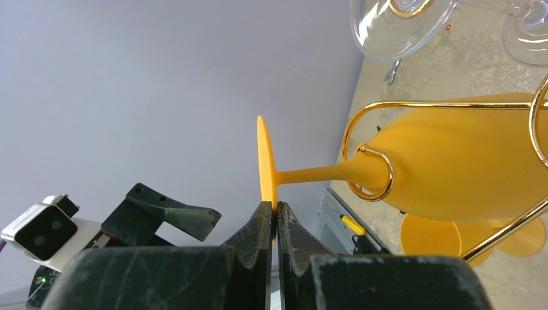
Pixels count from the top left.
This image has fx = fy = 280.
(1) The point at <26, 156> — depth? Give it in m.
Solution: 0.561 m
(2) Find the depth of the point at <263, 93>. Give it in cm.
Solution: 66.4 cm
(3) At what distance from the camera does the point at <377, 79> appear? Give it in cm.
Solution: 64.4 cm
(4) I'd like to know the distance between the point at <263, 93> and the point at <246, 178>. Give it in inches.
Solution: 9.0 in
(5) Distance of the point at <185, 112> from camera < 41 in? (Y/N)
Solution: Y
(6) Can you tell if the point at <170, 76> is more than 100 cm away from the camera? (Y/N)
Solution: N
